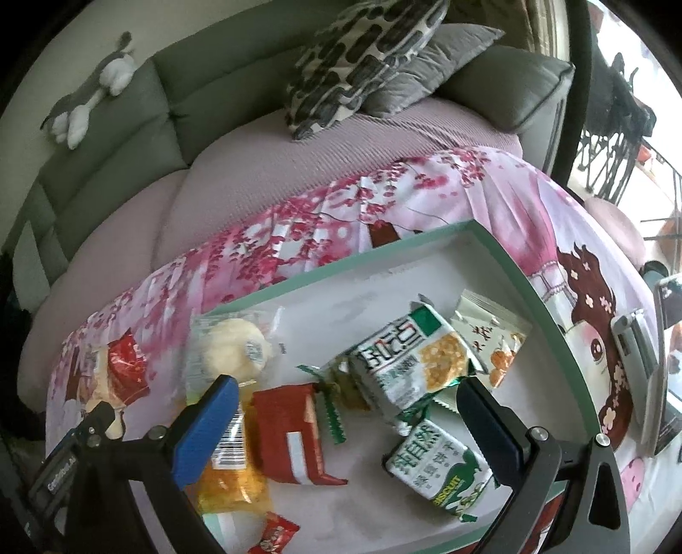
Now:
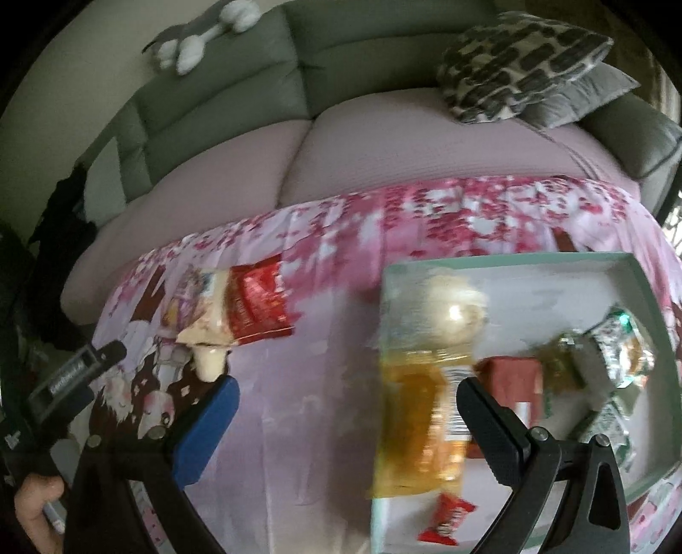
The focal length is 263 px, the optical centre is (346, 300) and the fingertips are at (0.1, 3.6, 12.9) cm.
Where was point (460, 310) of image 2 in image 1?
[234, 352]
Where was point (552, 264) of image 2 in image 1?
[359, 268]
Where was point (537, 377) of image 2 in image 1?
[308, 404]
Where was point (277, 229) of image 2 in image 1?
[141, 299]
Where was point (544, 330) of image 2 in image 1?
[338, 347]
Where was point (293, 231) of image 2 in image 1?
[150, 298]
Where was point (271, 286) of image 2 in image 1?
[132, 355]
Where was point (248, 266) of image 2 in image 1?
[115, 342]
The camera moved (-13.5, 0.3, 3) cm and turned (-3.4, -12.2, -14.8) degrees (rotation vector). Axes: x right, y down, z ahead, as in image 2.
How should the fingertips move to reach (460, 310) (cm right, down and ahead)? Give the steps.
In image 1: (234, 352)
Lens distortion: too large to triangulate
Depth by eye: about 16.4 cm
Right of the camera: about 7.7 cm
Down from the camera: about 0.7 cm
From the fingertips = (right, down, depth) - fingertips = (7.7, 0.7, 16.4) - (0.1, 3.6, 12.9) = (7.6, -2.9, 3.5) cm
Between the fingers? no
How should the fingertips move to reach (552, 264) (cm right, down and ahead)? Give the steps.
In image 1: (359, 268)
Lens distortion: too large to triangulate
Depth by eye: about 19.1 cm
Right of the camera: about 19.6 cm
Down from the camera: about -3.4 cm
From the fingertips = (right, down, depth) - fingertips = (19.6, -3.4, 19.1) - (0.1, 3.6, 12.9) = (19.5, -7.0, 6.2) cm
Between the fingers? no
